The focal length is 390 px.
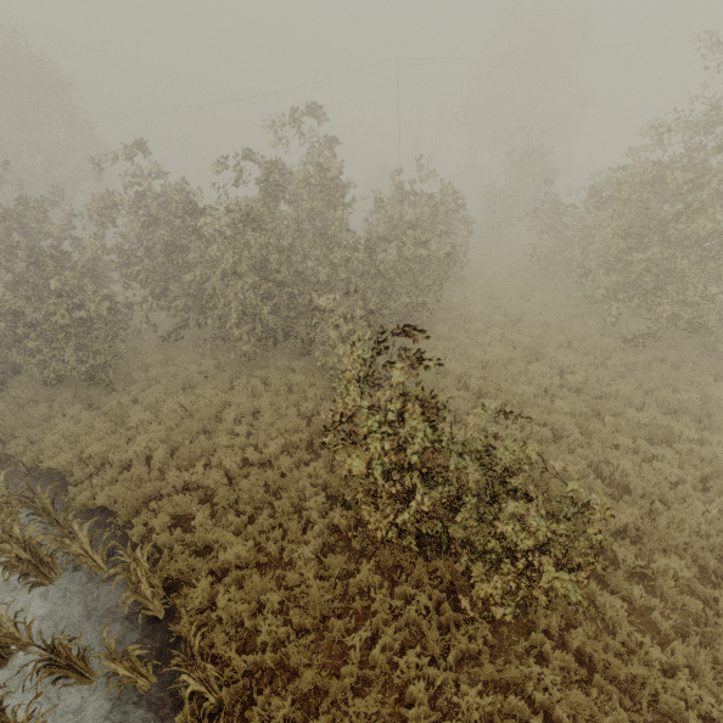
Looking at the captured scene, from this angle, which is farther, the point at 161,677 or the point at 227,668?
the point at 161,677

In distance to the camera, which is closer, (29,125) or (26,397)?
(26,397)

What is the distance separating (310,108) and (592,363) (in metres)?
12.0

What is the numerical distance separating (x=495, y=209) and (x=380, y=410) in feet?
71.0

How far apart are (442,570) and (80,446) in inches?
397

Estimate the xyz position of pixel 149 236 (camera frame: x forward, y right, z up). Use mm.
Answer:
(12691, -6948, 4077)

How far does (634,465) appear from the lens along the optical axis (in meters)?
8.74

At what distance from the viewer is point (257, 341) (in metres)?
13.2

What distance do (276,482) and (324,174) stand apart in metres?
9.02

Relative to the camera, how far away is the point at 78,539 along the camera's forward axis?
7301 mm

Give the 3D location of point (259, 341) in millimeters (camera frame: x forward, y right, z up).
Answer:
(13291, -3483, 687)

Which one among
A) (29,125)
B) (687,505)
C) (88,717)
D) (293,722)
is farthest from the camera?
(29,125)

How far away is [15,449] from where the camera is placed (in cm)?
1070

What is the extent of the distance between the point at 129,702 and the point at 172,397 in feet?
26.6

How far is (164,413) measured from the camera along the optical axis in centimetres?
1178

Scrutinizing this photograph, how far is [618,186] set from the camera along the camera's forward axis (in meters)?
12.0

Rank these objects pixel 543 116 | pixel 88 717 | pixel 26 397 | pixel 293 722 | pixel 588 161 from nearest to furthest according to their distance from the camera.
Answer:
pixel 293 722 < pixel 88 717 < pixel 26 397 < pixel 543 116 < pixel 588 161

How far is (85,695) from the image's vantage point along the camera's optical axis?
6.13 m

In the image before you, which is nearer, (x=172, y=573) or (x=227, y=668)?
(x=227, y=668)

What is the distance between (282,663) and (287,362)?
9160 millimetres

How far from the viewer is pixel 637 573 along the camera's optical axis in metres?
6.88
